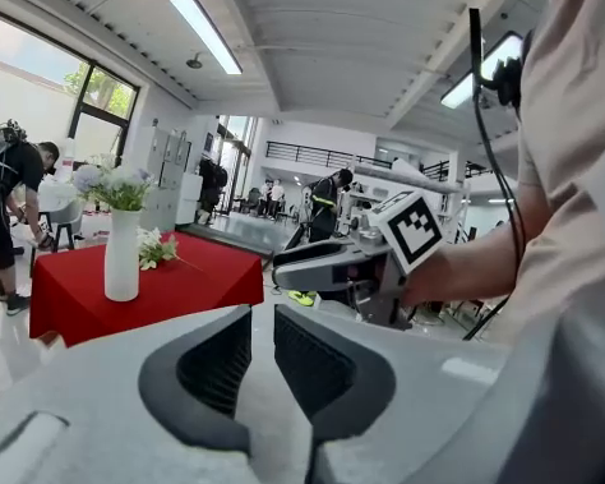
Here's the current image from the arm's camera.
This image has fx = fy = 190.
Question: What's the depth to the surface at (176, 90) in meters?
Answer: 2.34m

Question: The surface at (125, 130) or the surface at (212, 225), farther from camera?
Answer: the surface at (212, 225)

Question: What is the true 3D distance from the surface at (176, 90) to the surface at (277, 84) in meters?
Answer: 1.93m

Question: What is the direct line distance between the surface at (151, 120) and the surface at (365, 169) in meters?
Answer: 3.73m

